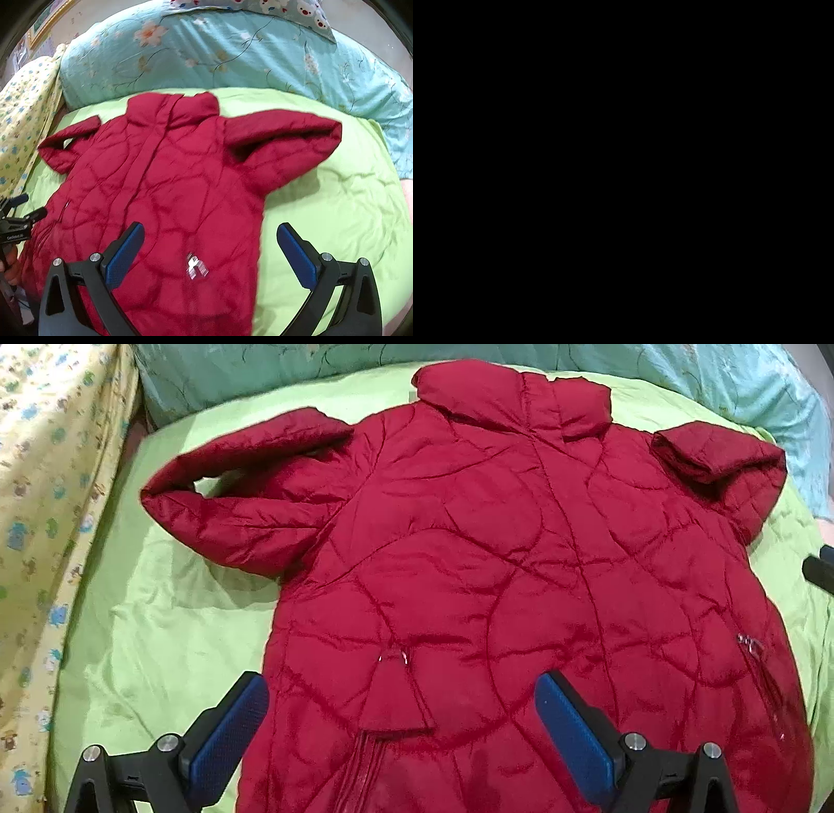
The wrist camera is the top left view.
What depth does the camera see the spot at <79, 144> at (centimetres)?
around 33.4 cm
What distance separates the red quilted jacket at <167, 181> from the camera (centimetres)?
around 25.8 cm
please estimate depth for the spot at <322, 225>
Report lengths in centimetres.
around 20.4 cm
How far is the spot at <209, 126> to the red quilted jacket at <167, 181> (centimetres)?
around 16.1 cm
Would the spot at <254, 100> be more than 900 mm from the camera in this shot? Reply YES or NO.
NO
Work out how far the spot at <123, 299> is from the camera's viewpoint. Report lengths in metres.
around 0.142 m
